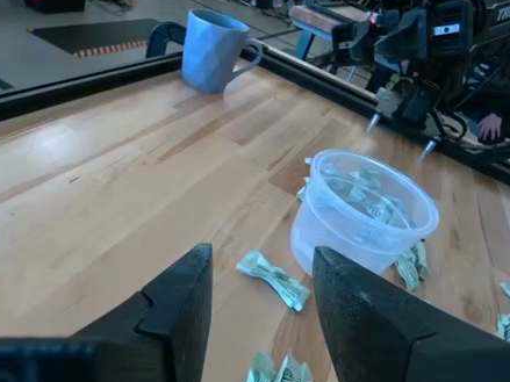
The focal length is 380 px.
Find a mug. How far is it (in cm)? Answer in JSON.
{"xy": [216, 40], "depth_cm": 51.6}
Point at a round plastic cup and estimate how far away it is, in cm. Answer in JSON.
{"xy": [359, 218], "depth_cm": 28.4}
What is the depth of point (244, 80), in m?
0.671
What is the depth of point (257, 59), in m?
0.625
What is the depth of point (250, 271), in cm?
30.5
